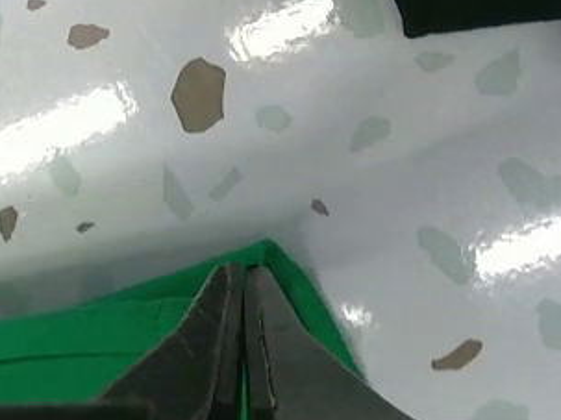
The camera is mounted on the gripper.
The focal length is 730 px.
Hey, which is nearer the camera, pixel x=458, y=26 or pixel x=461, y=409?
Pixel x=458, y=26.
Can you tell how far pixel x=32, y=321 is from the camera?
207 mm.
I want to know how far pixel x=461, y=409 is from pixel x=458, y=26.
102 mm.
